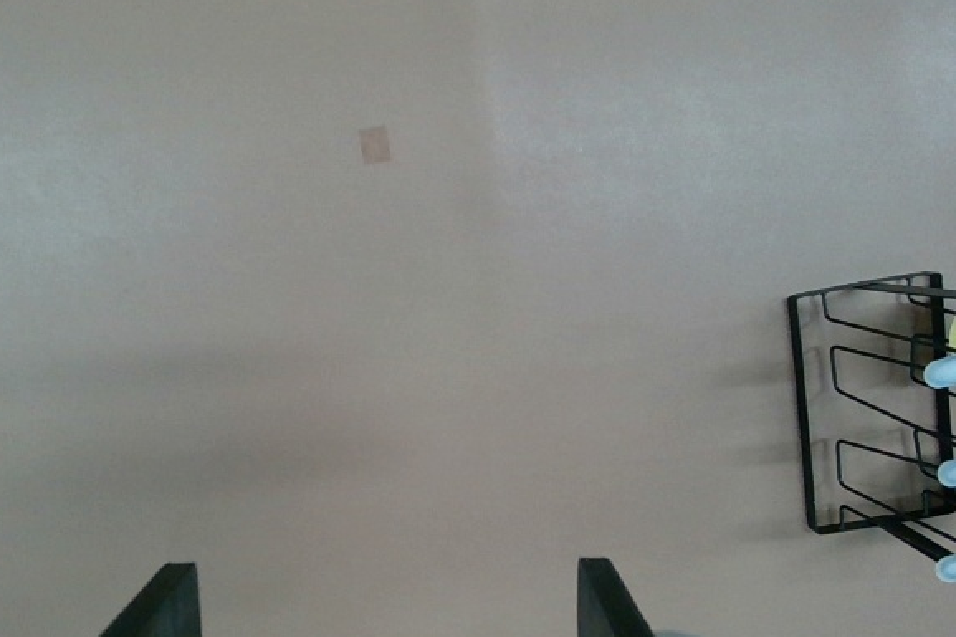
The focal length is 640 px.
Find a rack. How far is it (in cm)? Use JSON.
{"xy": [874, 422], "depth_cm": 58.1}
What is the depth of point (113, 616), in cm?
60.0
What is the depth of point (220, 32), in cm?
53.2
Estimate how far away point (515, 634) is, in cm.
60.6
